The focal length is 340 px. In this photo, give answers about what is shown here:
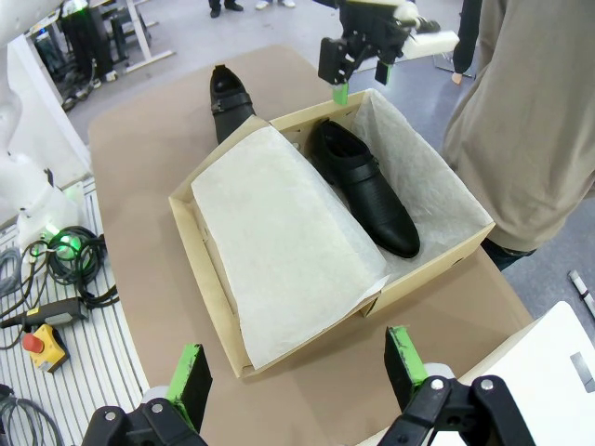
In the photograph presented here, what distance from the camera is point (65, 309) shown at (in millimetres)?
557

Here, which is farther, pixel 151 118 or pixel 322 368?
pixel 151 118

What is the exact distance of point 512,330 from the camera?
40.8cm

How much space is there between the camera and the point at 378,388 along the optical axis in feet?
1.36

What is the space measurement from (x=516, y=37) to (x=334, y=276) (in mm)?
413

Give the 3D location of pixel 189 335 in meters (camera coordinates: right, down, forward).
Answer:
(-0.161, 0.160, 0.499)

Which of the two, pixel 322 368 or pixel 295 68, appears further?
pixel 295 68

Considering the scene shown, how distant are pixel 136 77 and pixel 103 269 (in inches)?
93.71

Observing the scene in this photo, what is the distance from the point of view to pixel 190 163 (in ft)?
2.23

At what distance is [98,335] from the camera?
22.42 inches

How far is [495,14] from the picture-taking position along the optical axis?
14.42 inches

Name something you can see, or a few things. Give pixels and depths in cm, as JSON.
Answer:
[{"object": "tan box", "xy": [214, 280], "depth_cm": 53.5}, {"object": "emergency stop button", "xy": [41, 339], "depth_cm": 52.2}]

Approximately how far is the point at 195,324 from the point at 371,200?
33.1 centimetres

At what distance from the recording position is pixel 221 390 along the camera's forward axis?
451mm

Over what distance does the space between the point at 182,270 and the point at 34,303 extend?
0.41m

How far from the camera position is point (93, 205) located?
72.0 centimetres

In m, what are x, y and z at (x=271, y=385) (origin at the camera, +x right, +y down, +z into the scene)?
(-0.030, 0.212, 0.443)

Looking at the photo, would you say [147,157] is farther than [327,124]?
Yes
